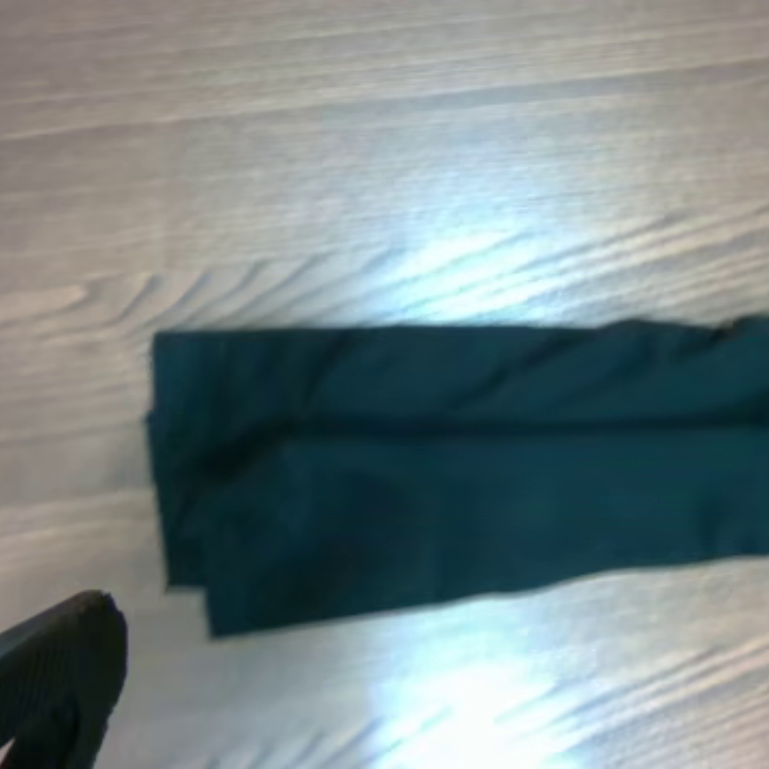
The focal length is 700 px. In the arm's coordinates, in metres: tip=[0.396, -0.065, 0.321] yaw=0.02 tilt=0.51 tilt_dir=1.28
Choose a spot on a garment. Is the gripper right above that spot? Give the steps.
Garment: pixel (400, 466)
Spot straight below the gripper: (369, 460)
Offset right in the image ≈ 0.018 m
Offset up in the image ≈ -0.003 m
Image right, in the arm's axes = (cos(yaw), sin(yaw)) = (cos(0.02), sin(0.02)) = (1.000, 0.020)
Image up, in the arm's axes = (-sin(yaw), cos(yaw)) = (-0.020, 1.000)
Move = offset right × image right + offset up × image up = 0.018 × (1.000, 0.020) + (-0.003) × (-0.020, 1.000) = (0.018, -0.003) m
Target = tip + move = (0.396, -0.065) + (0.018, -0.003) = (0.414, -0.068) m
Distance to move = √(0.018² + (-0.003)²) = 0.018 m
Lined up (within 0.02 m)? 0.018 < 0.02, so yes
